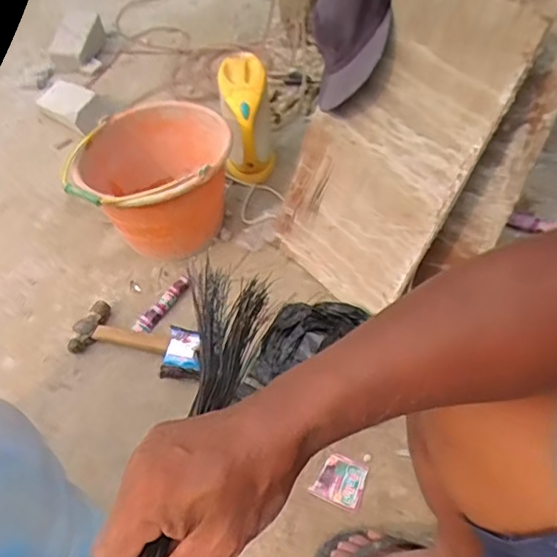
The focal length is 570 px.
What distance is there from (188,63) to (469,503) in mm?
1784

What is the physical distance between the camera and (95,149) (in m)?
1.154

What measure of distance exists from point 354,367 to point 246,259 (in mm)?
915

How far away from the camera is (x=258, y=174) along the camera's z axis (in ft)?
4.386

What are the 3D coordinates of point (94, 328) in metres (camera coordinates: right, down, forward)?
(-0.347, 0.093, 1.071)

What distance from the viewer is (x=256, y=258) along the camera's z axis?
1.201 m

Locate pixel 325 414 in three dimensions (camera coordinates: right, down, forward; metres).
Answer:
(0.024, 0.071, 0.294)

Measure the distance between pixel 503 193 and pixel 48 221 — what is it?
39.15 inches

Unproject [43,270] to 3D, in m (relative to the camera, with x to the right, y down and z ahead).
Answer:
(-0.507, -0.018, 1.228)

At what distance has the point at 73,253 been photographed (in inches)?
49.33

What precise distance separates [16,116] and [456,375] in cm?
171.5

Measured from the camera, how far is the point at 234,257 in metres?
1.206

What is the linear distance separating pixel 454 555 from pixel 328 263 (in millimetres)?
600

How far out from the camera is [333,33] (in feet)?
3.015

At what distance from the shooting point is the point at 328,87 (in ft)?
3.158

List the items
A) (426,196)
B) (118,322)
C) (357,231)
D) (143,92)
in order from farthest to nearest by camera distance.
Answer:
(143,92) > (118,322) > (357,231) > (426,196)

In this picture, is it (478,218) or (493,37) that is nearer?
(493,37)

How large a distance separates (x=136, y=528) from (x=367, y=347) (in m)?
0.145

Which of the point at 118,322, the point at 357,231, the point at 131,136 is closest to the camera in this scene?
the point at 357,231

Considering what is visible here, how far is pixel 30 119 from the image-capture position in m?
1.670

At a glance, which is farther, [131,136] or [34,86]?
[34,86]

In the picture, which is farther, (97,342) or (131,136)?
(131,136)

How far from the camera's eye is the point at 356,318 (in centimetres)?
101.2
